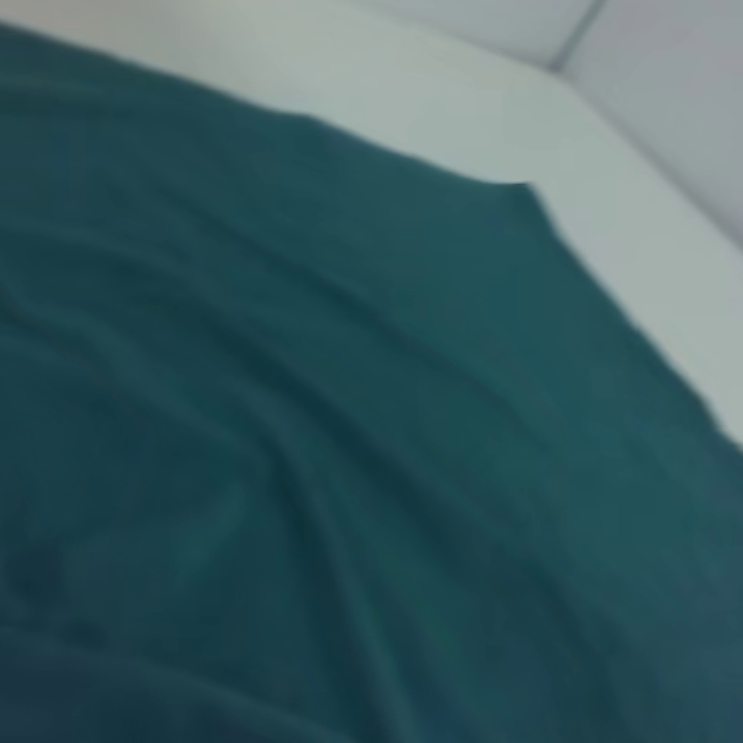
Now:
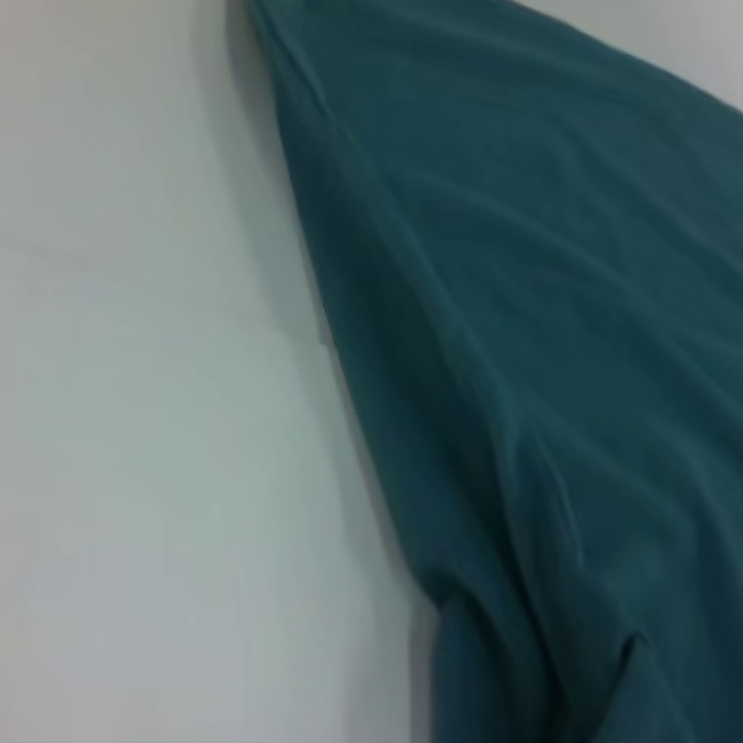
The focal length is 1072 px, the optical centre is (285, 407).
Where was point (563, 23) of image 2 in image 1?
[107, 52]
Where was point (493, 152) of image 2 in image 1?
[68, 185]
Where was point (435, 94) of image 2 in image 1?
[8, 140]
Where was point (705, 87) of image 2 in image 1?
[233, 91]
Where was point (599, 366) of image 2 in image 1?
[183, 350]
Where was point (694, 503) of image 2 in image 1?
[267, 440]
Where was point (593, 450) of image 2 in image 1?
[189, 418]
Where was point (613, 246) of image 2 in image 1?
[180, 248]
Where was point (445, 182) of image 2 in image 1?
[34, 220]
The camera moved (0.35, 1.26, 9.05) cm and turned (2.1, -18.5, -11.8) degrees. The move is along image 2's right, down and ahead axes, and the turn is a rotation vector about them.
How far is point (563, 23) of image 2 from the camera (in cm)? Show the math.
Same point in image 1: (107, 52)
Lens distortion: small
Without the rotation = (107, 52) rotated by (-2.1, 18.5, 11.8) degrees = (527, 99)
Parallax in y = 99 − 23 = 76 px
Pixels from centre = 99 − 407 = -308 px
Depth = (focal length × move down − pixels from centre × move ahead) ÷ parallax = (1072 × 1.26 − (-308) × 9.05) ÷ 76 = (1350.72 − (-2787.4)) ÷ 76 = 4138.12 ÷ 76 = 54.4 cm
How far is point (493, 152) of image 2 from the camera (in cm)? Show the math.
Same point in image 1: (68, 185)
Lens distortion: small
Without the rotation = (68, 185) rotated by (-2.1, 18.5, 11.8) degrees = (461, 223)
Parallax in y = 223 − 152 = 71 px
Pixels from centre = 223 − 407 = -184 px
Depth = (focal length × move down − pixels from centre × move ahead) ÷ parallax = (1072 × 1.26 − (-184) × 9.05) ÷ 71 = (1350.72 − (-1665.2)) ÷ 71 = 3015.92 ÷ 71 = 42.5 cm
